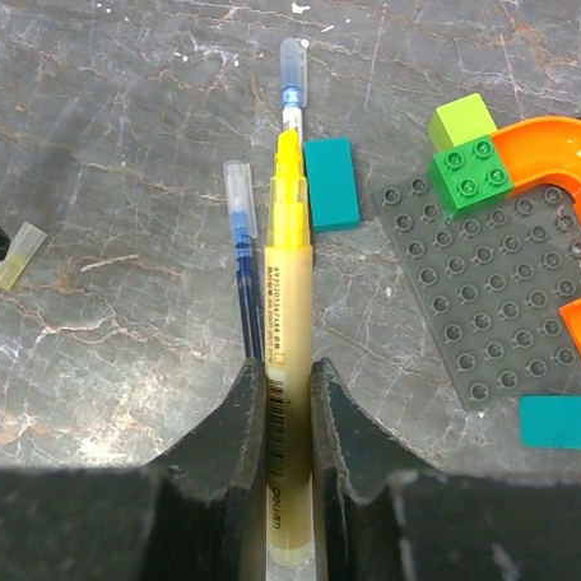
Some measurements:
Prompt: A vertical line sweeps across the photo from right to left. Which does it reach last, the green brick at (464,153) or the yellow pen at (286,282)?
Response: The yellow pen

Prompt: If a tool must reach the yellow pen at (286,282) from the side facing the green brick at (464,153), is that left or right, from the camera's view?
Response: Right

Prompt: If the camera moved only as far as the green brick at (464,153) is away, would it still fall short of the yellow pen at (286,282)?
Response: No

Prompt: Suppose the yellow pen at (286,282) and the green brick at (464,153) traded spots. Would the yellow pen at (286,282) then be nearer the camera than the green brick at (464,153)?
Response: No

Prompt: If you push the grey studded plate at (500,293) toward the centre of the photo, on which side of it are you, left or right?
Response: Right

